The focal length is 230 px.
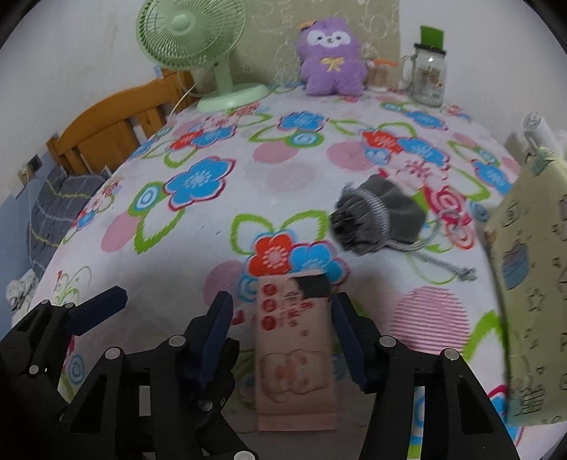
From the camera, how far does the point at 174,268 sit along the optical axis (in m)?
0.164

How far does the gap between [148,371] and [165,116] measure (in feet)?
2.557

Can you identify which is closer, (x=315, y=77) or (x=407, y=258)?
(x=407, y=258)

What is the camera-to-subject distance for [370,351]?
0.071 meters

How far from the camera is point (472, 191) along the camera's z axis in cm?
18.2

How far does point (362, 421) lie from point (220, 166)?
0.891 ft

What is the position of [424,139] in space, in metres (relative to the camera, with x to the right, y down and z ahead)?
(0.200, -0.132, 0.259)

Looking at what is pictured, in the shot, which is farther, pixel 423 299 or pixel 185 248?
pixel 185 248

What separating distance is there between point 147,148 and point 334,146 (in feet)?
1.107

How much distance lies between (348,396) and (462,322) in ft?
0.291

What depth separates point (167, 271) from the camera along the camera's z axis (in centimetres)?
16.2

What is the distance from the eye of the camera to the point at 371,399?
0.089 meters

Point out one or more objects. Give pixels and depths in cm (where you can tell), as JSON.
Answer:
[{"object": "wooden headboard", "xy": [110, 124], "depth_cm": 59.2}, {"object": "glass jar", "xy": [429, 78]}, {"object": "green fan", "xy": [190, 35]}]

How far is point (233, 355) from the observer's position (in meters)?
0.103

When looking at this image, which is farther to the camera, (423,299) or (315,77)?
(315,77)

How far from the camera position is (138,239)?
7.57 inches

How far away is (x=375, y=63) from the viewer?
372mm

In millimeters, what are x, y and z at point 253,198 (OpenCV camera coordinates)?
(-27, -29, 205)
